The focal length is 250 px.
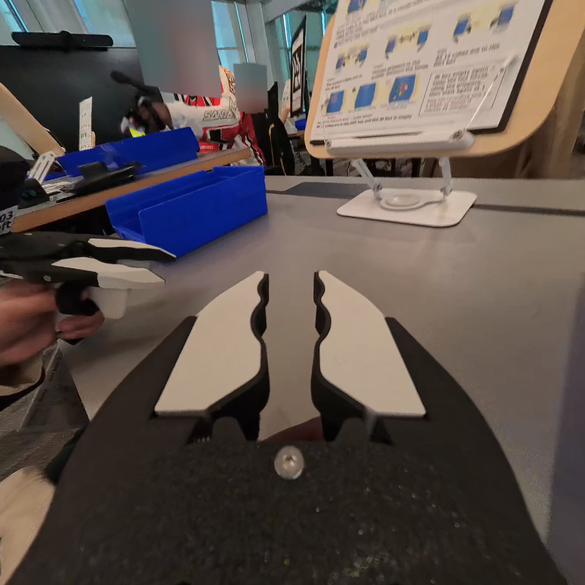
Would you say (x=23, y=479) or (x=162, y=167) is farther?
(x=162, y=167)

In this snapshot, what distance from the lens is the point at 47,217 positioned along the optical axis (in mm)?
594

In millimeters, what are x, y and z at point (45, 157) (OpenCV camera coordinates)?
(-969, -531, 963)

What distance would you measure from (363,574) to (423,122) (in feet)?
1.437

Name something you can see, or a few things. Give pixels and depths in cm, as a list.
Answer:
- instruction sheet (411,69): 34.0 cm
- white stand (408,209): 46.4 cm
- blue box (189,212): 45.0 cm

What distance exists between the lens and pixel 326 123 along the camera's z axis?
1.410 feet

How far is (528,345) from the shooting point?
207 mm

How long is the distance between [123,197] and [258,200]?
0.293 m

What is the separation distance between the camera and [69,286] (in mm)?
234

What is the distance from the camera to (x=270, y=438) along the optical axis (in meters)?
0.177

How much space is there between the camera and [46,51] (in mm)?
2565

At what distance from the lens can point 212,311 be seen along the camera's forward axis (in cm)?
9.6

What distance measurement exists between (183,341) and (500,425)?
0.679 feet

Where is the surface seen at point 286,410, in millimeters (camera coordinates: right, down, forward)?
(-5, 95, 197)

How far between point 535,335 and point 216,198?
49.9 centimetres

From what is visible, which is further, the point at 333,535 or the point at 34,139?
the point at 34,139

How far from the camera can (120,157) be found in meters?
0.786
